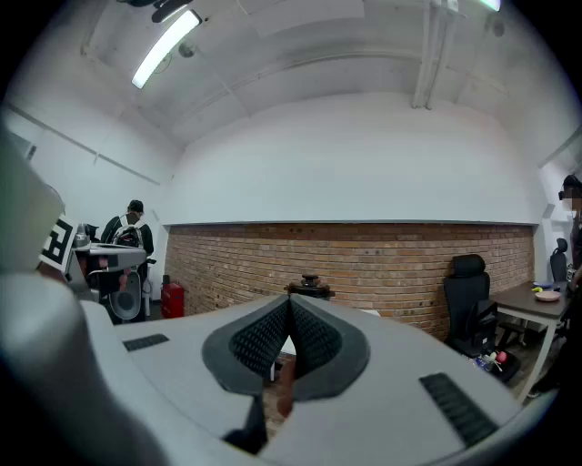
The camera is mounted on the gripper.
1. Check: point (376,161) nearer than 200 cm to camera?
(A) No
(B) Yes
(B)
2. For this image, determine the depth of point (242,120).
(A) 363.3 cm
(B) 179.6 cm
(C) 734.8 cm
(B)
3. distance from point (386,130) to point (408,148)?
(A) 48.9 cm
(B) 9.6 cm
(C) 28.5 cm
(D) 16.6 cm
(C)
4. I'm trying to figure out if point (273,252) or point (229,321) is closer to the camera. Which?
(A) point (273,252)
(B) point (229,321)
(B)
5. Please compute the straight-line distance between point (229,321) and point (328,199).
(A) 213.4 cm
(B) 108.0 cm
(B)
